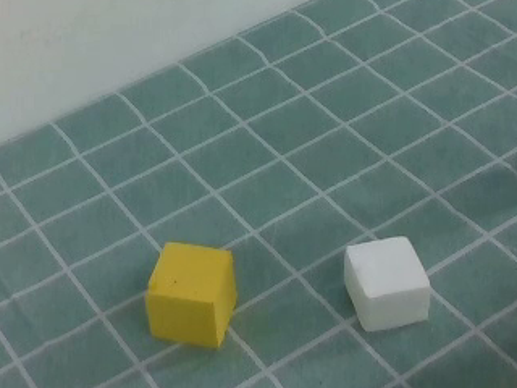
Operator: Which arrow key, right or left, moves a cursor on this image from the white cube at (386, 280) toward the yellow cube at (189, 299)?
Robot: Left.
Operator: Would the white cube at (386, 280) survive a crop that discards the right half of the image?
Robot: No.
